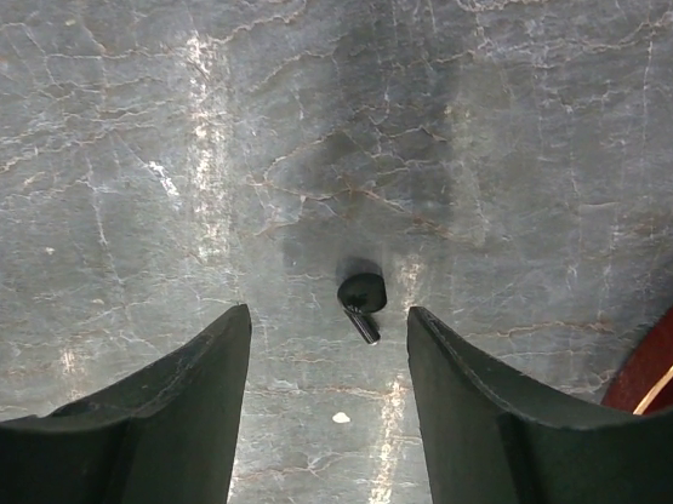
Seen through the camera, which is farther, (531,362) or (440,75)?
(531,362)

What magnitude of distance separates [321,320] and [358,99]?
0.276ft

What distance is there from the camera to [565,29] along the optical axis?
13.8 centimetres

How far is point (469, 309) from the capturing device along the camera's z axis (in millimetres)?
180

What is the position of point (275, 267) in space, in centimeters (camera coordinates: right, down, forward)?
(-2.3, 0.6, 17.7)

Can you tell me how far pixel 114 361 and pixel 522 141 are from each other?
18.1 centimetres

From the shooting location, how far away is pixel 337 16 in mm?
139

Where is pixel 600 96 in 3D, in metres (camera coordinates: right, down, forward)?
(0.081, -0.048, 0.145)

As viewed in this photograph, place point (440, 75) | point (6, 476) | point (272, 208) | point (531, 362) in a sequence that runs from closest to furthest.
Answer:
1. point (6, 476)
2. point (440, 75)
3. point (272, 208)
4. point (531, 362)

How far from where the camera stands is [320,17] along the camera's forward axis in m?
0.140

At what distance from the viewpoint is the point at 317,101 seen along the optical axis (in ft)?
0.493

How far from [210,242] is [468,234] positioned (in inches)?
3.66

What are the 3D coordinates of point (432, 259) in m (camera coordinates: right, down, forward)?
(0.035, 0.003, 0.172)

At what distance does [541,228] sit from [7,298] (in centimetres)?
20.8

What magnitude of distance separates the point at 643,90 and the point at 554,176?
0.035 metres

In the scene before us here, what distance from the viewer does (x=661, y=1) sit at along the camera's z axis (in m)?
0.133

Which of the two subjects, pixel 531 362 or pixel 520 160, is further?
pixel 531 362

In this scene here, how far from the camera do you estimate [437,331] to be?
0.385 feet

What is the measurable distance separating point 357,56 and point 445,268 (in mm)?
79

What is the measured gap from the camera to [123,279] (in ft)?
0.599

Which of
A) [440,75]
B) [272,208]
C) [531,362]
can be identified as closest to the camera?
[440,75]

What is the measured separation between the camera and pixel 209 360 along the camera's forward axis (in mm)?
100

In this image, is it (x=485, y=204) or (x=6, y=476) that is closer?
(x=6, y=476)
